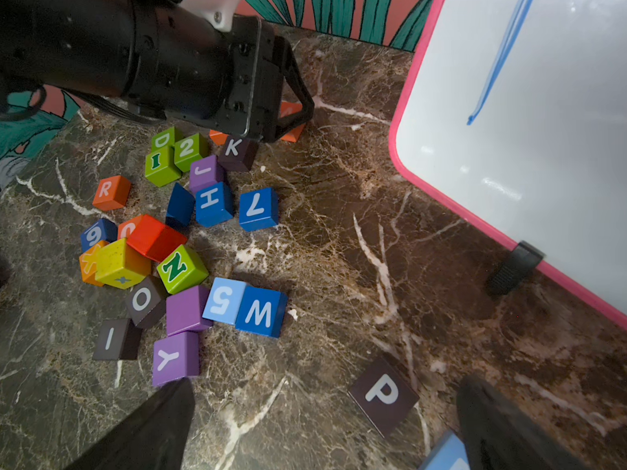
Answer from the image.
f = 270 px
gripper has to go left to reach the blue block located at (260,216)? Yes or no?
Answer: Yes
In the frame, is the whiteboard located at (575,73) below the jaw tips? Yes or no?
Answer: No
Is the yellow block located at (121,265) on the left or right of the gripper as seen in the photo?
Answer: Left
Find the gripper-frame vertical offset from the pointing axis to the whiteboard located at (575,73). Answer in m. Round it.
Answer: Up: 0.09 meters
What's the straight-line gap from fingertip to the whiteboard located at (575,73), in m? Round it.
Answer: 0.16 meters
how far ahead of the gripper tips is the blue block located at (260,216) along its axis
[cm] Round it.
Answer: 15 centimeters
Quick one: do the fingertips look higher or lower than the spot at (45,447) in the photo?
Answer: Higher
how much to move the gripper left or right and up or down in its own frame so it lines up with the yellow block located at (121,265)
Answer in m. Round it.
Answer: Left: 0.17 meters, down: 0.03 meters
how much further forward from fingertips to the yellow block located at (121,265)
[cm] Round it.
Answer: 13 centimeters
